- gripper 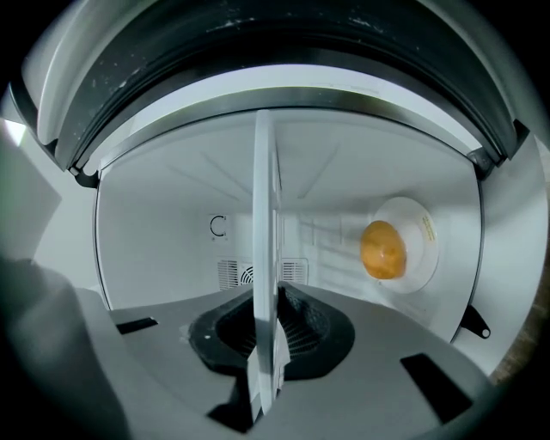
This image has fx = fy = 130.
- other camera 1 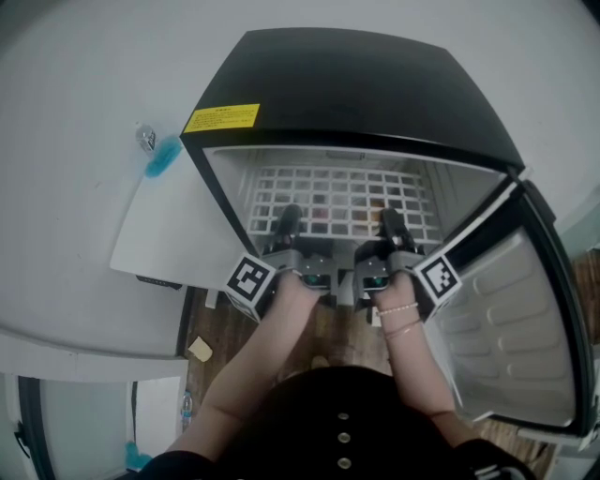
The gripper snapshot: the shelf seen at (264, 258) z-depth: 2.6 inches
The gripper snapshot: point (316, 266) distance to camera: 10.6 inches
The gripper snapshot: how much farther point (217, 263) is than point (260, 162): 8.3 inches
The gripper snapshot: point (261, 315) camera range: 2.5 inches
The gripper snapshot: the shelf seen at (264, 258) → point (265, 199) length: 1.2 inches
